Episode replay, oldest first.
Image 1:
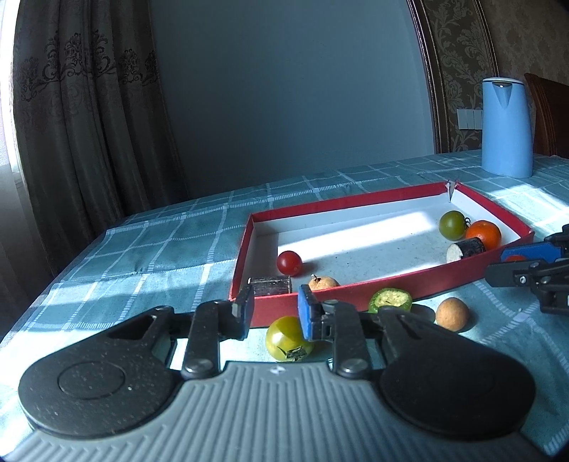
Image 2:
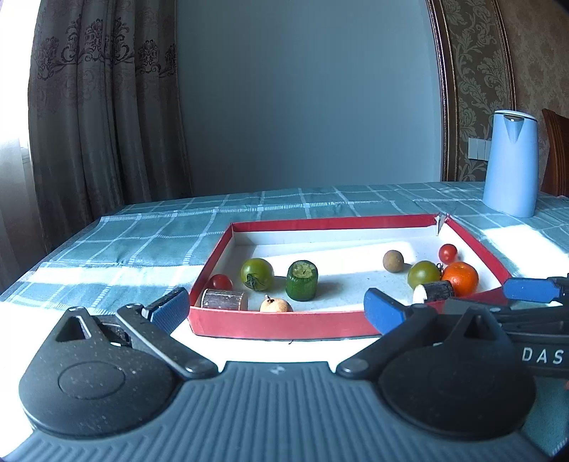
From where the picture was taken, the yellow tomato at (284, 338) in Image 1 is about 16 cm away.
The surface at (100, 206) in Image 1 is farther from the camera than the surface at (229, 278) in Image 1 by 45 cm.
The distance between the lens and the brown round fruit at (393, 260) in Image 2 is 27 cm.
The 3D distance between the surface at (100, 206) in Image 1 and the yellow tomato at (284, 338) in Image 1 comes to 83 cm.
